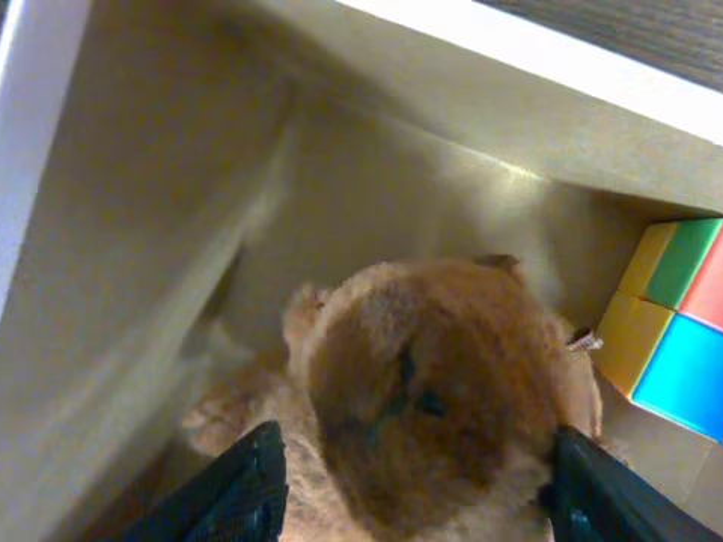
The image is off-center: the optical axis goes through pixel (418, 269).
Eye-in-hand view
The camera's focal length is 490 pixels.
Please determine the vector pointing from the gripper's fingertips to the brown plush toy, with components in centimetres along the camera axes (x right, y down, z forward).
(0.2, -1.2, -0.1)

